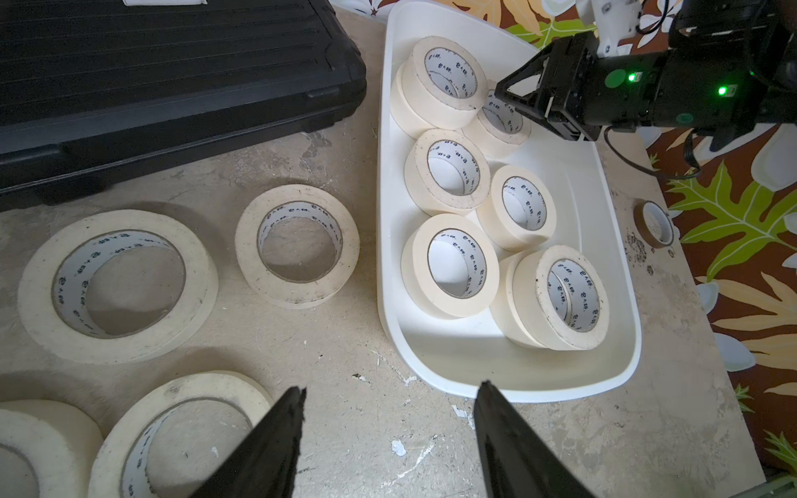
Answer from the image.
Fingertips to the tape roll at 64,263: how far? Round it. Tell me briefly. 0.27m from the fingertips.
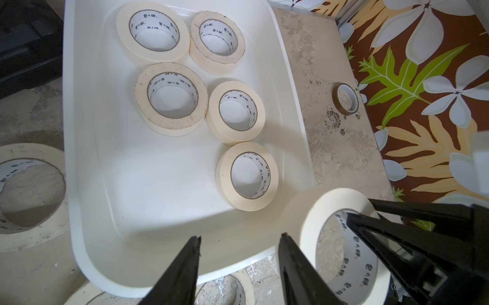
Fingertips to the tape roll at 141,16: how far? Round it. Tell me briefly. 0.39m from the fingertips.
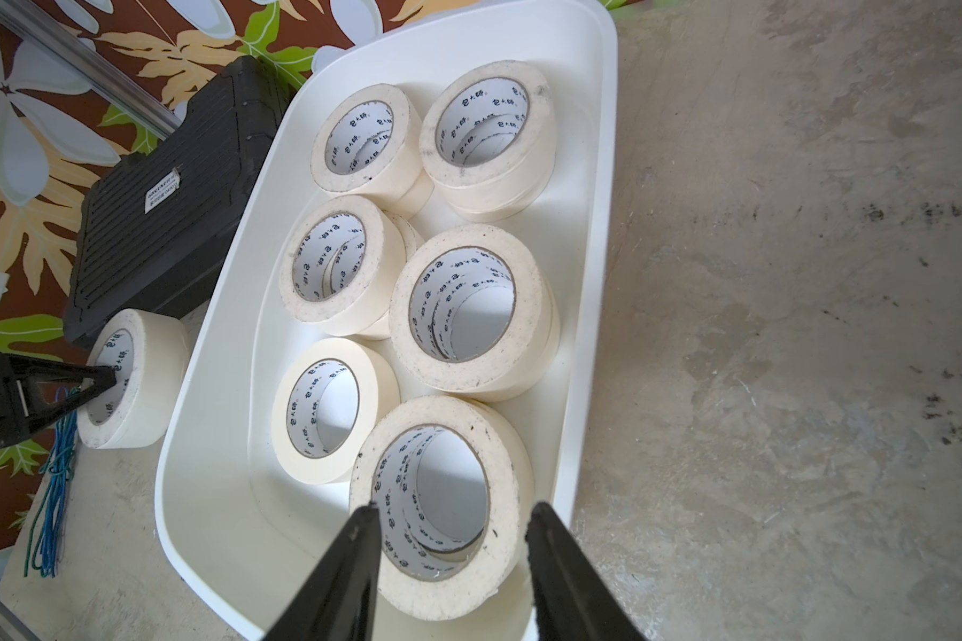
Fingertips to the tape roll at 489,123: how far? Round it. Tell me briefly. 0.35m from the fingertips.
